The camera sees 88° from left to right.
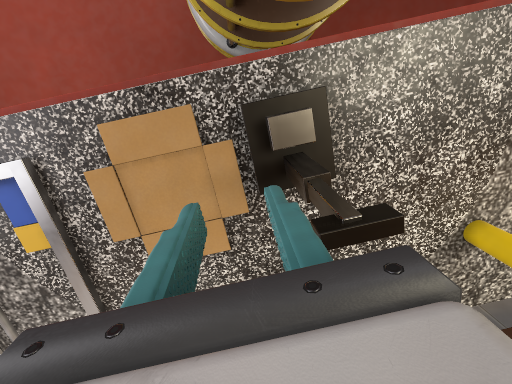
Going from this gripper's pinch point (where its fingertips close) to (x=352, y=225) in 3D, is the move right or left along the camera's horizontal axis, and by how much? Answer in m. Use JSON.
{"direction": "right", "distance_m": 0.103}

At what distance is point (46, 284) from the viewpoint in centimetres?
60.4

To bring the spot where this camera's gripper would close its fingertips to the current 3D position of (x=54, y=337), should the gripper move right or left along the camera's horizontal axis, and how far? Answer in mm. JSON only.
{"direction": "left", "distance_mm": 37}

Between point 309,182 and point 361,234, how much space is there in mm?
129

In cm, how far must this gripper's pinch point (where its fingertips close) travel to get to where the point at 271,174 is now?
35.1

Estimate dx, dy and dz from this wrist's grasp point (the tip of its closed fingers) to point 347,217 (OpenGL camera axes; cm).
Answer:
(10.0, -1.1, -6.3)

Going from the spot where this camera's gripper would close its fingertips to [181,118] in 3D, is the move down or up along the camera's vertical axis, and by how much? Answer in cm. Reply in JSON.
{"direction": "up", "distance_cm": 15.2}

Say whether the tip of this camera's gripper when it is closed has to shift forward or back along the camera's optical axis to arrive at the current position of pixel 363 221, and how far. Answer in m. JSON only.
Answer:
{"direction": "forward", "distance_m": 0.060}

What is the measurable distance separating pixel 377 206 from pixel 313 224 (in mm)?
68

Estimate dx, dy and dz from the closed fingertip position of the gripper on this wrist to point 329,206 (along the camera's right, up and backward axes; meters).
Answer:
(0.092, -0.003, -0.096)

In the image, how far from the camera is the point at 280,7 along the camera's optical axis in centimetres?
66.1

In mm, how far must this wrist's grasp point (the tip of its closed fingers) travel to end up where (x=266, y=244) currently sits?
444

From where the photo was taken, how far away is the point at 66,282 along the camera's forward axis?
1.988ft

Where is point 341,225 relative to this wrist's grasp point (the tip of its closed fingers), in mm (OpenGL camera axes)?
(94, -18, -62)

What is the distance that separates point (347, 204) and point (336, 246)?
0.05 m

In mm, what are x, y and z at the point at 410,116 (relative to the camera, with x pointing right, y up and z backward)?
(316, 154, -543)

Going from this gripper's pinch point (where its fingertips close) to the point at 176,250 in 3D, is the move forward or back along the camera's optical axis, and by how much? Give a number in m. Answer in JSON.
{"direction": "back", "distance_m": 0.062}

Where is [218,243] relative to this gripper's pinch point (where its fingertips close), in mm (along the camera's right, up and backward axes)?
(-69, -102, -407)

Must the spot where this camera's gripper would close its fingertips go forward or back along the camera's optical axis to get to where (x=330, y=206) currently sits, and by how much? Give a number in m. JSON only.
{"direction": "forward", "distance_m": 0.094}

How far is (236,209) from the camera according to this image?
1.868 feet
